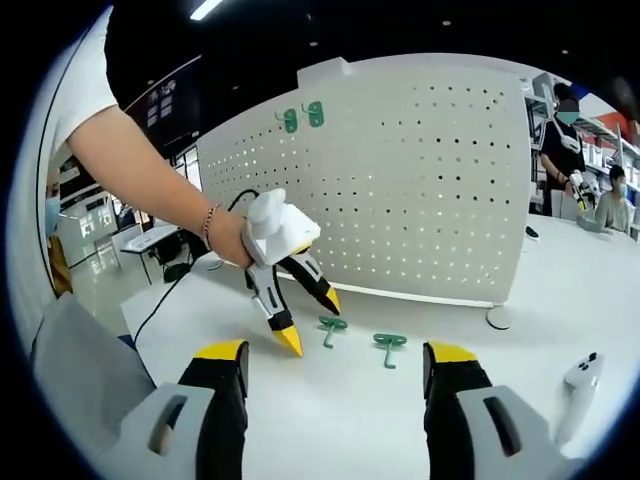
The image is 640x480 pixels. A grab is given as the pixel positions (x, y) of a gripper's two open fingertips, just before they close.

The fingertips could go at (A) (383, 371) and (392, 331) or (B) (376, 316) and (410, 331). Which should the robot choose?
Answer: A

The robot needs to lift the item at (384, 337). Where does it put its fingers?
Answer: [[367, 336], [407, 353]]

